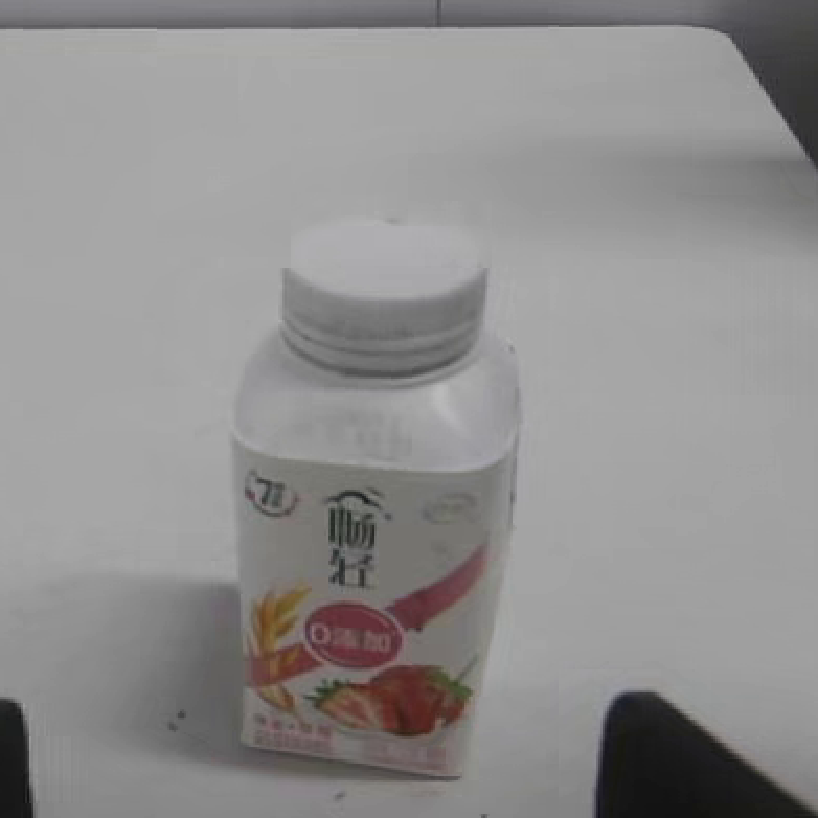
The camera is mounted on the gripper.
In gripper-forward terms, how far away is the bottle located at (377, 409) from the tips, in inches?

Something like 3.1 in.

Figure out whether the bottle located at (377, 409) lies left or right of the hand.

Easy: right.

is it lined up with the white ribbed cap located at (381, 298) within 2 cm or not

nope

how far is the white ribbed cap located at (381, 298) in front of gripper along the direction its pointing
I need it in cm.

Still 7.9 cm.

